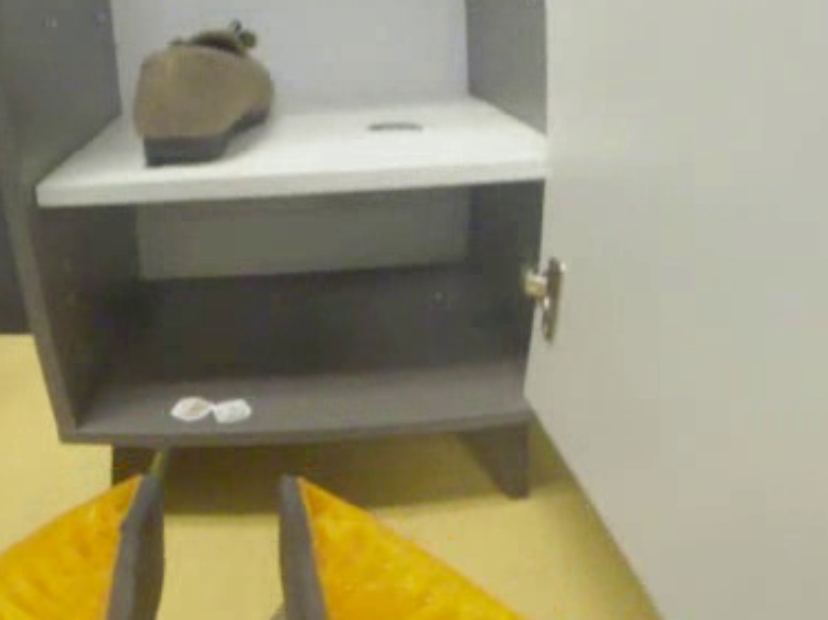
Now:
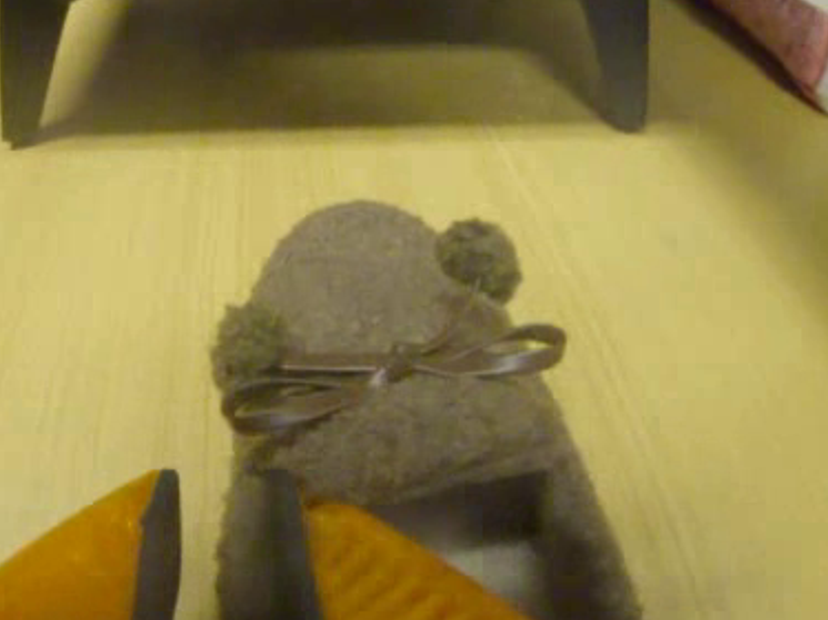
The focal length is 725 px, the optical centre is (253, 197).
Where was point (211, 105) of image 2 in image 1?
[244, 498]
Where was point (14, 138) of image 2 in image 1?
hidden
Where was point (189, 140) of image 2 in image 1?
[231, 527]
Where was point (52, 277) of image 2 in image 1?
out of view
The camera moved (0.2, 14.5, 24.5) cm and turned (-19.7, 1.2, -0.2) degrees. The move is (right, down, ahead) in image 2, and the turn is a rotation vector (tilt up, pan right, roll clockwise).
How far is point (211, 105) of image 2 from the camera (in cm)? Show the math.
Same point in image 1: (244, 498)
Lens distortion: too large to triangulate
Depth ≈ 40.1 cm
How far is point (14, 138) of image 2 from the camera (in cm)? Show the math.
Same point in image 1: hidden, so can't triangulate
Depth ≈ 36.8 cm
